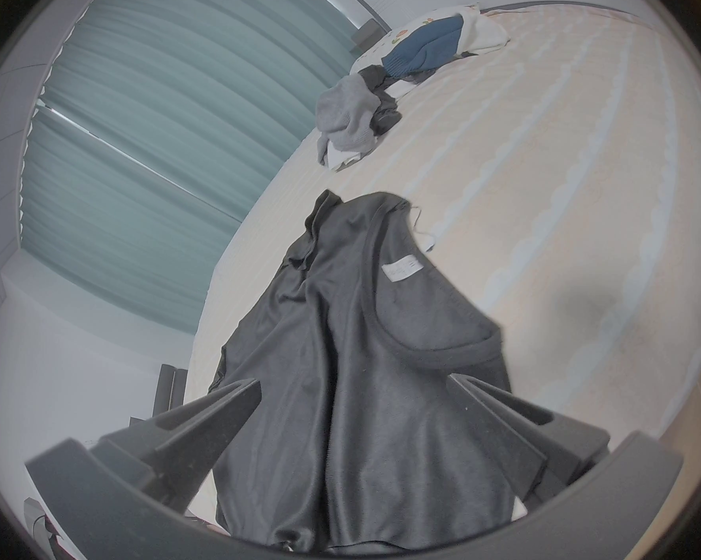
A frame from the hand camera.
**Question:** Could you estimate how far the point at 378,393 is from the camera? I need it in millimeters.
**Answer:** 146 millimeters

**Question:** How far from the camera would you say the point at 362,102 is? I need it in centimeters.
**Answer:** 29.9 centimeters

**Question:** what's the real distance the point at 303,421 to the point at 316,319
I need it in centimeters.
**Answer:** 10.9 centimeters

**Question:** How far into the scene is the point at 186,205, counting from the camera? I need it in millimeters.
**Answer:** 1255 millimeters

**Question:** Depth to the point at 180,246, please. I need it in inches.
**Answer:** 55.9 inches

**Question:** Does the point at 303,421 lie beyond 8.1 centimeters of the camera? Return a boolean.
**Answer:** True

